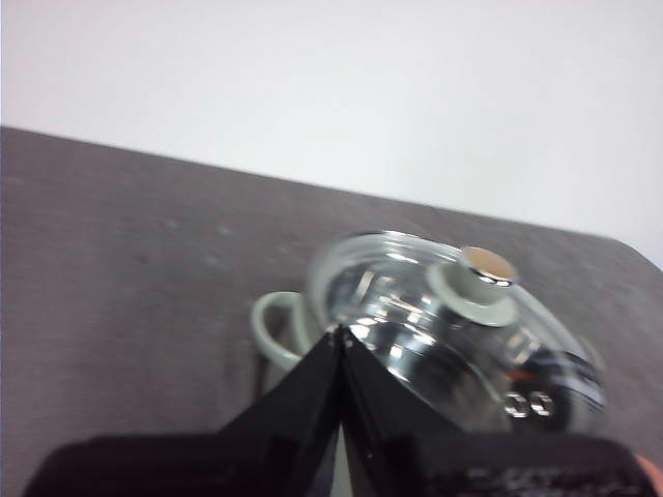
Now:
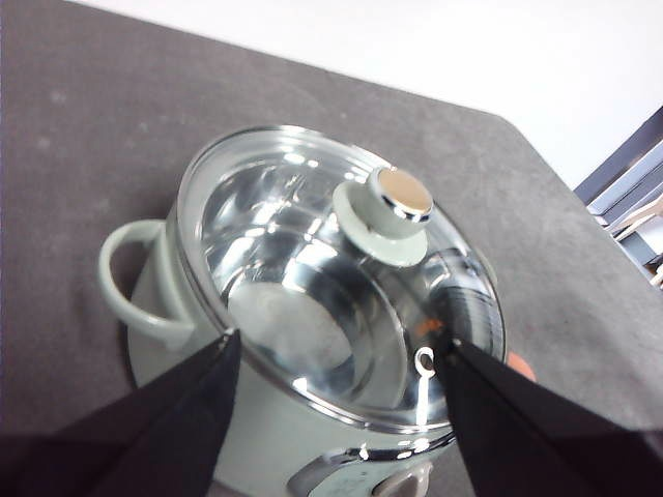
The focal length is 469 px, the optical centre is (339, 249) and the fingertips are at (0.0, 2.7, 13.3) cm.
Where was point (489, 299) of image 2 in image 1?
[592, 376]
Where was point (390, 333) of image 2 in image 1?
[488, 405]
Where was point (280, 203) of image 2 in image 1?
[386, 298]
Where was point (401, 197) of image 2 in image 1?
[487, 268]
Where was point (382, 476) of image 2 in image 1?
out of view
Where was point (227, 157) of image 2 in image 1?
[344, 255]
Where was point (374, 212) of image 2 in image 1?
[464, 280]
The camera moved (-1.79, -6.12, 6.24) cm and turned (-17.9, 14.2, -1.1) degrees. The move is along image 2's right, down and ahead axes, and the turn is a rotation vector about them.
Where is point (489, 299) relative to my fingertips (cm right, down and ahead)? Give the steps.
In image 1: (592, 376)
Lens distortion: small
With the camera's turn undone = (592, 376) rotated by (17.9, -14.2, 1.1) degrees = (450, 224)
Shift in y = 224 - 299 = -75 px
Pixels from centre = 224 - 249 = -25 px
Depth = (focal length * move down - pixels from centre * move ahead) / shift = (469 * (-6.12) - (-25) * 6.24) / (-75) = (-2870.28 - (-156)) / (-75) = -2714.28 / (-75) = 36.2 cm
Right of the camera = (x - centre x) * depth / focal length = (489 - 339) * 36.2 / 469 = 11.6 cm
Down from the camera = (y - centre y) * depth / focal length = (299 - 249) * 36.2 / 469 = 3.9 cm
From the fingertips = (right, down, depth) - fingertips = (11.6, 3.9, 36.2) - (0.0, 2.7, 13.3) = (11.6, 1.2, 22.9) cm
Between the fingers? no
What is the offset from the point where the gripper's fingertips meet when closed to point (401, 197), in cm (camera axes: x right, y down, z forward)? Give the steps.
In image 1: (487, 268)
Lens distortion: small
With the camera's turn undone = (487, 268) rotated by (17.9, -14.2, 1.1) degrees = (369, 122)
Shift in y = 122 - 197 = -75 px
Pixels from centre = 122 - 249 = -127 px
Depth = (focal length * move down - pixels from centre * move ahead) / shift = (469 * (-6.12) - (-127) * 6.24) / (-75) = (-2870.28 - (-792.48)) / (-75) = -2077.8 / (-75) = 27.7 cm
Right of the camera = (x - centre x) * depth / focal length = (401 - 339) * 27.7 / 469 = 3.7 cm
Down from the camera = (y - centre y) * depth / focal length = (197 - 249) * 27.7 / 469 = -3.1 cm
From the fingertips = (right, down, depth) - fingertips = (3.7, -3.1, 27.7) - (0.0, 2.7, 13.3) = (3.7, -5.8, 14.4) cm
Between the fingers? no
